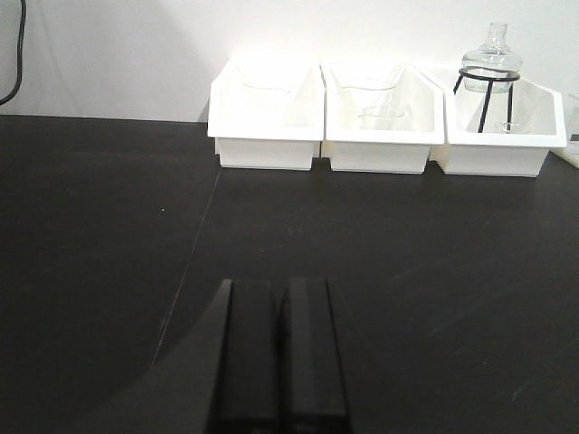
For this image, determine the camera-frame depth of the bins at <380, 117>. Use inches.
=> approximately 28.2 inches
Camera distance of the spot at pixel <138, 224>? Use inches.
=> approximately 19.1 inches
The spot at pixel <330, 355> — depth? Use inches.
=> approximately 3.3 inches
